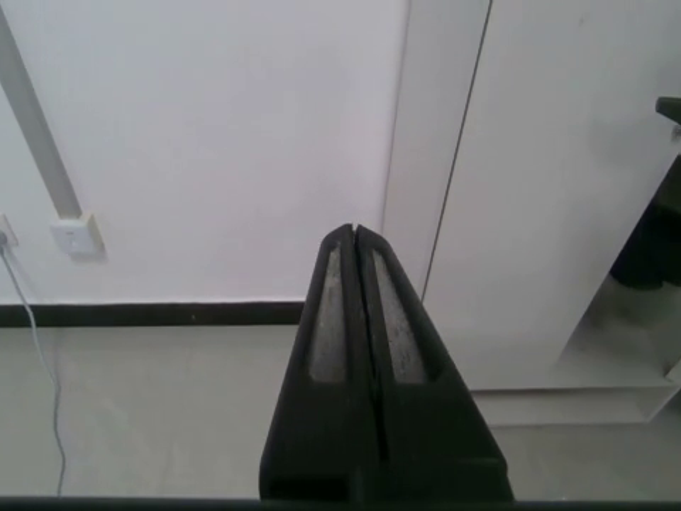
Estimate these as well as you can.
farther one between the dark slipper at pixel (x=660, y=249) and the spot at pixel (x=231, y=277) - the spot at pixel (x=231, y=277)
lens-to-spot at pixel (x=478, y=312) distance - 521 mm
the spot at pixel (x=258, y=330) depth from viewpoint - 784 mm
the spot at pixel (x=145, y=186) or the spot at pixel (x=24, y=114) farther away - the spot at pixel (x=145, y=186)
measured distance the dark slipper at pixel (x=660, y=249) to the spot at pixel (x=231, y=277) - 582 mm
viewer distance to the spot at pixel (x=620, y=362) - 674 mm
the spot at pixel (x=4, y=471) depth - 605 mm
